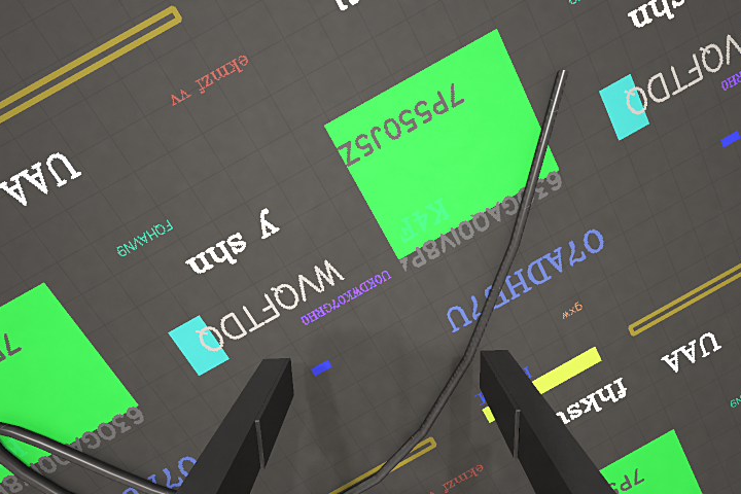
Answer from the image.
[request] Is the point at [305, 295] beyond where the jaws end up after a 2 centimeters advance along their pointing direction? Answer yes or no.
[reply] Yes.
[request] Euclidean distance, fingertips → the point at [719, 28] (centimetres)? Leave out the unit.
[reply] 21.4
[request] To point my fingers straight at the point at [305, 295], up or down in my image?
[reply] up
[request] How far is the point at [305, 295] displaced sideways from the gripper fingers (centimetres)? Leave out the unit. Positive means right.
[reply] -3.7
